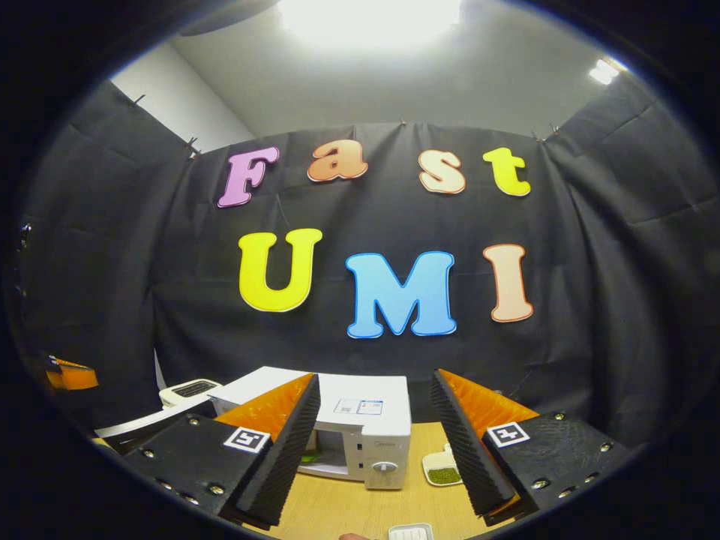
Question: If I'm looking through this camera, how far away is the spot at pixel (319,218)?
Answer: Approx. 801 mm

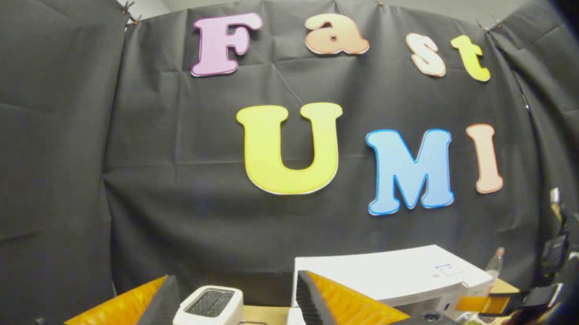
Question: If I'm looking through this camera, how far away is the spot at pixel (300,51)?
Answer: Approx. 888 mm

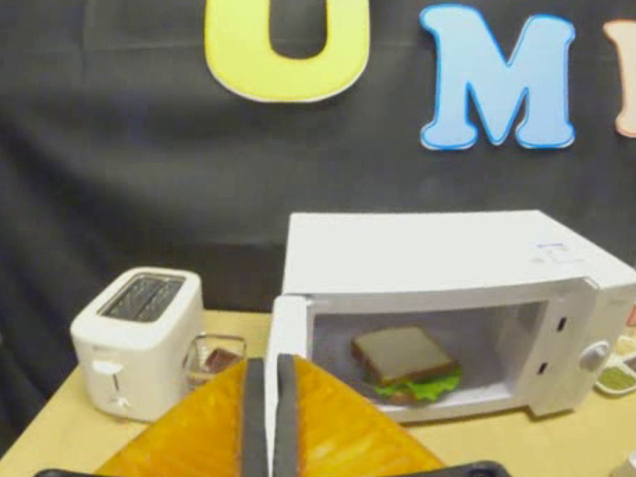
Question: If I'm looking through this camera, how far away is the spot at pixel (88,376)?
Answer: Approx. 509 mm

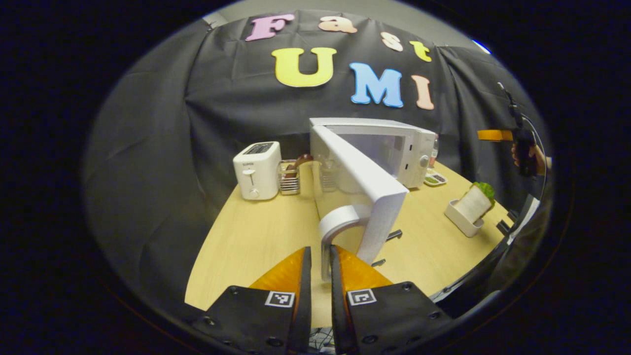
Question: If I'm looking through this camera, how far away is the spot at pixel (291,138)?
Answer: Approx. 790 mm

